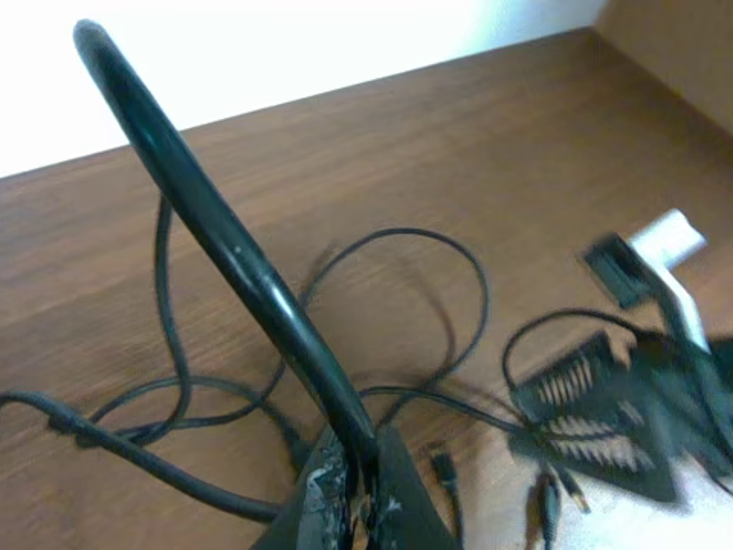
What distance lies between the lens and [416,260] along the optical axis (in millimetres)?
489

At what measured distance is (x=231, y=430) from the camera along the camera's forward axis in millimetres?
362

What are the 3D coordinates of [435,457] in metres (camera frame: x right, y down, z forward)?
(0.054, 0.142, 0.384)

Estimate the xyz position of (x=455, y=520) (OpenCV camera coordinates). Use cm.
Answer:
(6.6, 18.0, 36.2)

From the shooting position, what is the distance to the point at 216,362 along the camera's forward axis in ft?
1.273

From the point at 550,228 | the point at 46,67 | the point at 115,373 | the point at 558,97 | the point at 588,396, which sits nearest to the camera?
the point at 588,396

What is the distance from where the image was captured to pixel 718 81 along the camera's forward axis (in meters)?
0.764

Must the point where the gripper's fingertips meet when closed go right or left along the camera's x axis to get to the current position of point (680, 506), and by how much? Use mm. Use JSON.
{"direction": "right", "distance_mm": 141}

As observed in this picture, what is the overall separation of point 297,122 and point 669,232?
408mm

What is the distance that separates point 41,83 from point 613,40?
878mm

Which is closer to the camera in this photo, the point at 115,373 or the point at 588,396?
the point at 588,396

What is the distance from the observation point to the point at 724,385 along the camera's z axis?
0.827 ft

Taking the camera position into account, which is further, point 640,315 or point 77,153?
point 640,315

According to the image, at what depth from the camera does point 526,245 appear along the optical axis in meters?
0.535

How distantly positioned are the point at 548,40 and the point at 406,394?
2.263 feet

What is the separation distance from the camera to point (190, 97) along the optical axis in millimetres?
493

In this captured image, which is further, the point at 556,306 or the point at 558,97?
the point at 558,97

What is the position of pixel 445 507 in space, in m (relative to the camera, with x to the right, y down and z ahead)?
(0.058, 0.172, 0.365)

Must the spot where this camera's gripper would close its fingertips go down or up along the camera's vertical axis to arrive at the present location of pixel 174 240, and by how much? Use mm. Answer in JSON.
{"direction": "up", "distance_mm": 64}

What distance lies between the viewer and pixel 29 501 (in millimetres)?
311

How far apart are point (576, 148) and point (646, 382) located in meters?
0.505

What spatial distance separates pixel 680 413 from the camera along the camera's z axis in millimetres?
226

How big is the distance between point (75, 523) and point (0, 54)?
0.336 meters

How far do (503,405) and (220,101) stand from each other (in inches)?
16.15

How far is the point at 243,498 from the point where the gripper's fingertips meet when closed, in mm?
284

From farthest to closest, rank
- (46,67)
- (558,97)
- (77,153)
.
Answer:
(558,97), (77,153), (46,67)

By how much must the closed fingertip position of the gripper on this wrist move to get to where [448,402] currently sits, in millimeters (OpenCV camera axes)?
(68, 72, 316)
